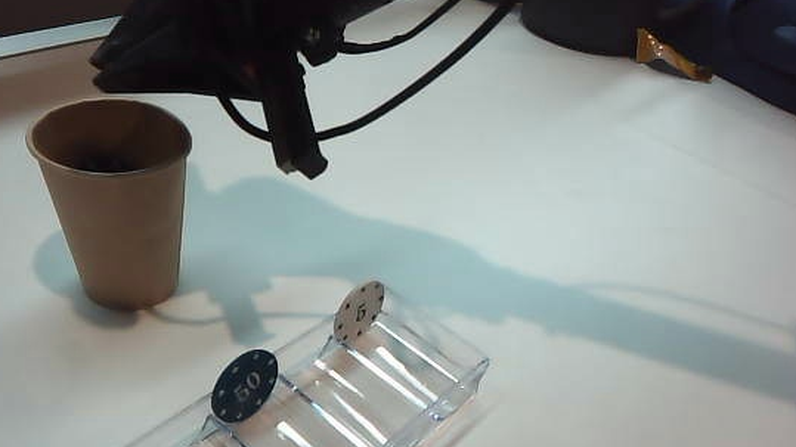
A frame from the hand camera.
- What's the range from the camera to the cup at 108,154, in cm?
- Looks like 35.8 centimetres.
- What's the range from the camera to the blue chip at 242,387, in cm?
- Looks like 30.6 centimetres.
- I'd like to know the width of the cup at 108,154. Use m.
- Approximately 0.063 metres.
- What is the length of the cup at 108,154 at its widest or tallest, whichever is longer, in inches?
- I'd put the cup at 108,154 at 4.2 inches.
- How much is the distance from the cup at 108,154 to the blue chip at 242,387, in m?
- approx 0.152 metres
